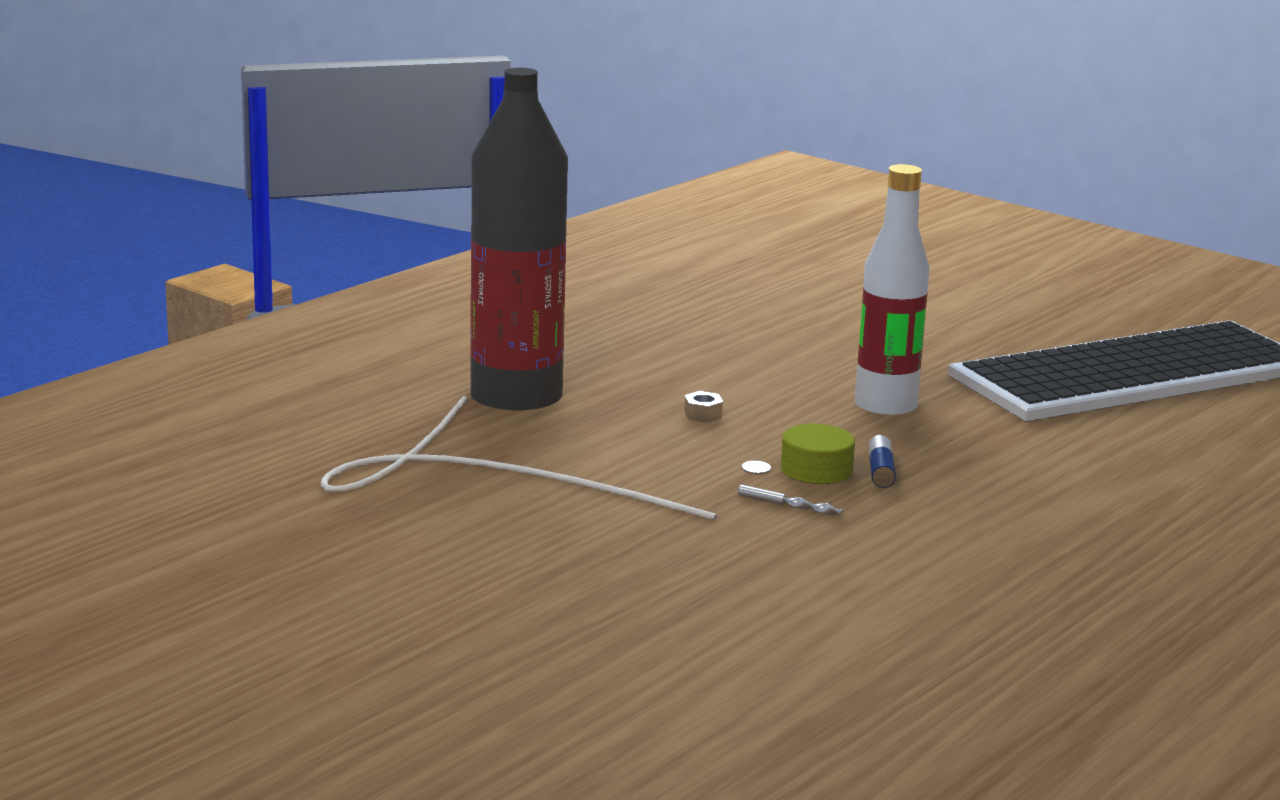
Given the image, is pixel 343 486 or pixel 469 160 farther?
pixel 469 160

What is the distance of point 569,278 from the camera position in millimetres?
2370

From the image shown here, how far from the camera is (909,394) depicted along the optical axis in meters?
2.030

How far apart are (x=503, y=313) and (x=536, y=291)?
37mm

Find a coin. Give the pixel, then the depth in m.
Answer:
(756,467), 1.898 m

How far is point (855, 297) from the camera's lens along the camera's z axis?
2.344 m

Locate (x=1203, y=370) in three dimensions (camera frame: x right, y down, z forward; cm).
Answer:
(55.6, -2.9, 212.2)

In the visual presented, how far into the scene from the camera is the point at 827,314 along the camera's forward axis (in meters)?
2.289

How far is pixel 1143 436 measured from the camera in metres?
2.002

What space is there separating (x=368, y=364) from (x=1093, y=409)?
70.2 cm

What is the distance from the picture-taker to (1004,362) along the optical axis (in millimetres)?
2123

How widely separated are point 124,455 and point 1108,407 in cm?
92.0

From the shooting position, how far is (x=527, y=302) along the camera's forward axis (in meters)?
1.970

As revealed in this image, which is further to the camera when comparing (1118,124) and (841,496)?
(1118,124)

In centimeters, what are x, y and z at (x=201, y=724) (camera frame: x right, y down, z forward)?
(-29.8, 22.1, 146.3)

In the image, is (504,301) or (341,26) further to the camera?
(341,26)

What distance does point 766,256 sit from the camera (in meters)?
2.468

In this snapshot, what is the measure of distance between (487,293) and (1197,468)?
0.662 metres
